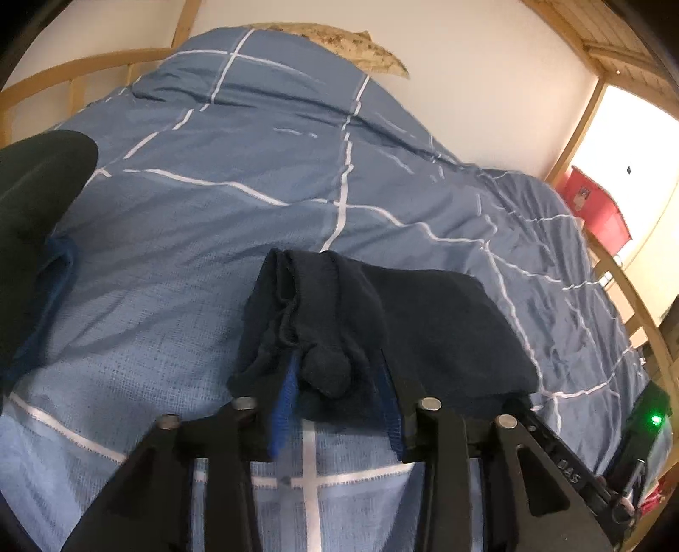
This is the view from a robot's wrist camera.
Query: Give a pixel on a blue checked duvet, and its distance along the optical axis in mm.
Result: (211,254), 205 millimeters
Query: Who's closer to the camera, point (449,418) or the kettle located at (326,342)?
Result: There isn't a kettle in this view.
